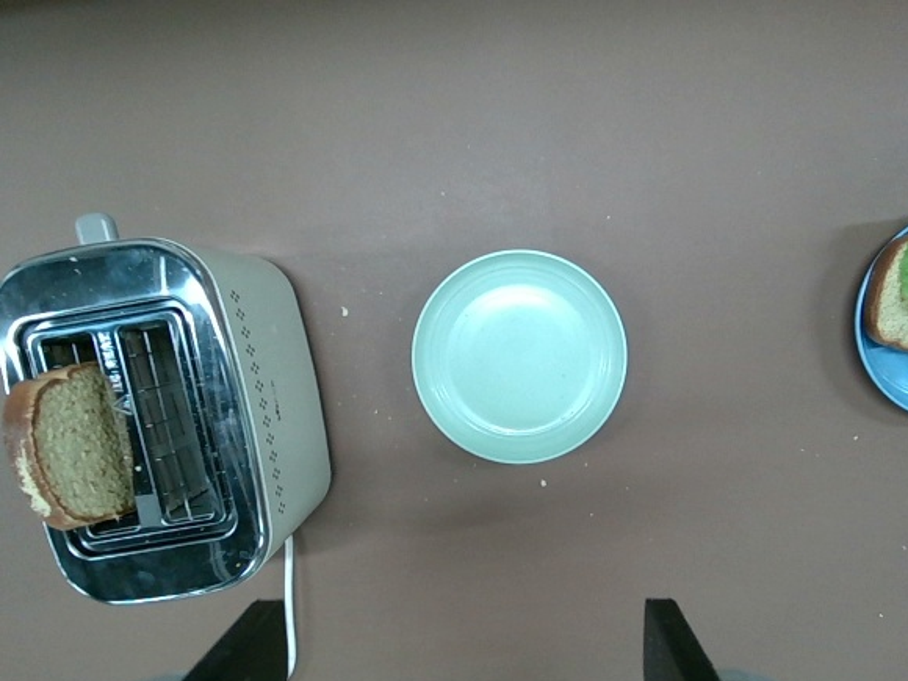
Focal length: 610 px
Which is more near to the fingers, the plate located at 520,337 or the toaster located at 193,332? Reply in plain English. -> I'd say the toaster.
